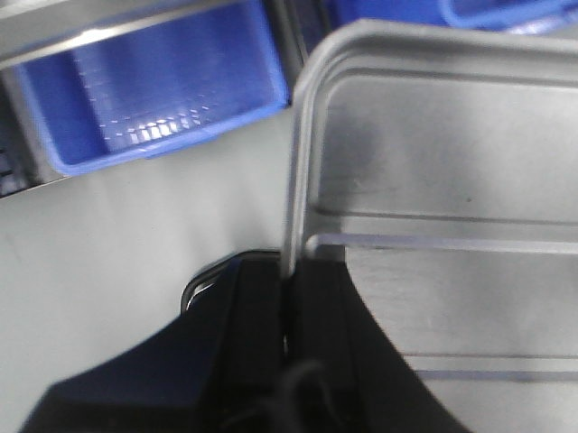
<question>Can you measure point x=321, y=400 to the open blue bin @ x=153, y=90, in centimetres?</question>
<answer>80.1 cm</answer>
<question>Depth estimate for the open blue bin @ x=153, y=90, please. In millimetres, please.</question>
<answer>The depth is 805 mm.</answer>
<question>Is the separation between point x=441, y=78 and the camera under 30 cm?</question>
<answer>yes</answer>
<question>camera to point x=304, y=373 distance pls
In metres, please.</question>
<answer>0.076 m.</answer>
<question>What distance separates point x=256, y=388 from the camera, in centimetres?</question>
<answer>7.6 cm, roughly.</answer>
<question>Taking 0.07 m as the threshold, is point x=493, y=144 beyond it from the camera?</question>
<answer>yes</answer>
